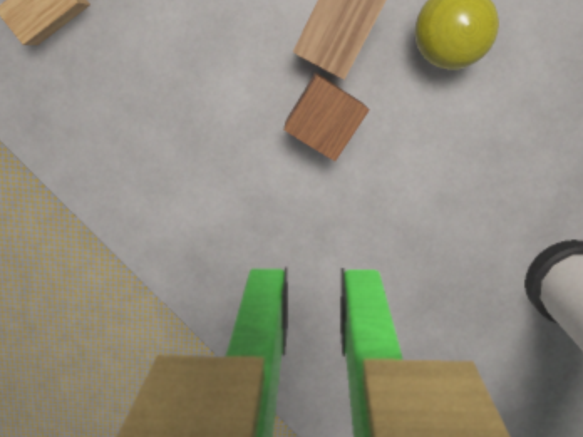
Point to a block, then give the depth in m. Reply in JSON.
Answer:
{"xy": [339, 24], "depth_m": 0.367}

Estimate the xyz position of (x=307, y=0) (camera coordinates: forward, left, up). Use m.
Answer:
(0.398, -0.014, 0.194)

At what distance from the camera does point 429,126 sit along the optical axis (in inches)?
17.15

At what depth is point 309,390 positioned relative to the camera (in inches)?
21.60

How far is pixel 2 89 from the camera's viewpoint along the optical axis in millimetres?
434

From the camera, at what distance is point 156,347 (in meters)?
1.407

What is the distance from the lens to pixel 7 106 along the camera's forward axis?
1.442 ft

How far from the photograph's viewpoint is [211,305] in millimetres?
512

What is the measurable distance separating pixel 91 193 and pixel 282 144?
0.199 meters

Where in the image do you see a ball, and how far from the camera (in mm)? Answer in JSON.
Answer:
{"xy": [456, 27], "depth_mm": 343}

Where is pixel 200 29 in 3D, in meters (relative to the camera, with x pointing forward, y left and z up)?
(0.410, 0.083, 0.172)

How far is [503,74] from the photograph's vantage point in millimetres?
416

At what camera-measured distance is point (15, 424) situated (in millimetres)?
1521

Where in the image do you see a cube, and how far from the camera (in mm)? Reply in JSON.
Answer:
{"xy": [325, 118], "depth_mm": 383}
